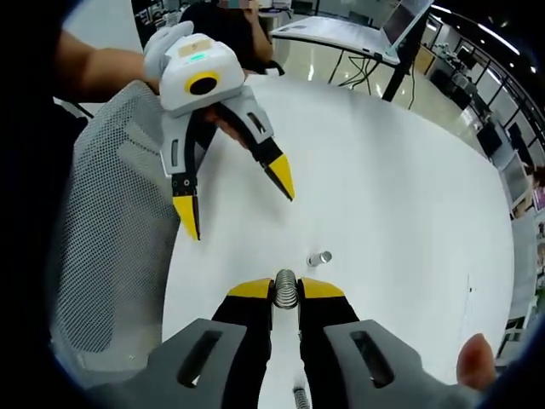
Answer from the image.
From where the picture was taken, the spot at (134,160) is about 0.183m away.
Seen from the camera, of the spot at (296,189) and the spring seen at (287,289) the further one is the spot at (296,189).
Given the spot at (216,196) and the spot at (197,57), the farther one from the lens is the spot at (216,196).
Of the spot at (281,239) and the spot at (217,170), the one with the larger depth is the spot at (217,170).
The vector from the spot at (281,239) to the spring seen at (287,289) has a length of 0.117m.
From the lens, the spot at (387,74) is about 1.580m away.
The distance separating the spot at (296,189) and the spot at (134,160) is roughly 0.237m.
